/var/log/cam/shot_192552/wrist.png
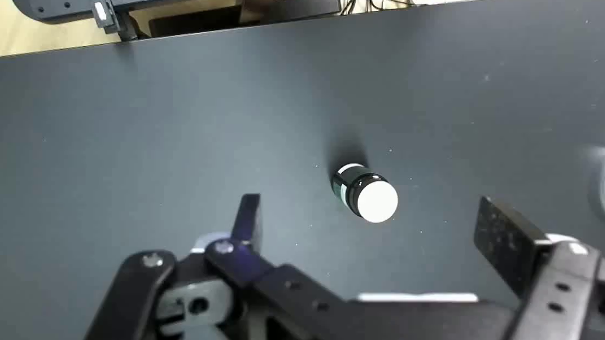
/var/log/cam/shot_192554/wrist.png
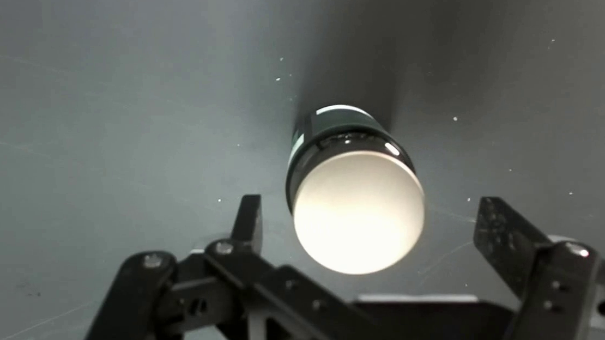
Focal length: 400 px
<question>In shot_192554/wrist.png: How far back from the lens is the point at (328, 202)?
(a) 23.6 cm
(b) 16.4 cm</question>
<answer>(b) 16.4 cm</answer>
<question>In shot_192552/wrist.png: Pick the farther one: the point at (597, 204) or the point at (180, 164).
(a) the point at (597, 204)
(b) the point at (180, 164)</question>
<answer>(a) the point at (597, 204)</answer>
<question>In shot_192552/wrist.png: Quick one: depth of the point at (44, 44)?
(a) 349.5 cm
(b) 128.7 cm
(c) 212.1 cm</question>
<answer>(b) 128.7 cm</answer>
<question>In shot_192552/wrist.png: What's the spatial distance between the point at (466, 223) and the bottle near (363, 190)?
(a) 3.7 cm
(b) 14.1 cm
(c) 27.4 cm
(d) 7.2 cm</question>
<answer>(c) 27.4 cm</answer>
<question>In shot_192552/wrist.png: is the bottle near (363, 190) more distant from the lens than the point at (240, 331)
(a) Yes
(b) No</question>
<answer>(a) Yes</answer>
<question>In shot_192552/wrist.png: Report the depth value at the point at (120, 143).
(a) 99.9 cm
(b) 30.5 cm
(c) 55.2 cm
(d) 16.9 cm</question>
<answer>(c) 55.2 cm</answer>
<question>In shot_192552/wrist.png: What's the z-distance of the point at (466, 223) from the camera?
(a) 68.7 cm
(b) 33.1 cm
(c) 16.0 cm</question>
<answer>(a) 68.7 cm</answer>
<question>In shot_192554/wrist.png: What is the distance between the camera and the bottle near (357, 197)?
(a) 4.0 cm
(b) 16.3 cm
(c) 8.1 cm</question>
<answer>(b) 16.3 cm</answer>
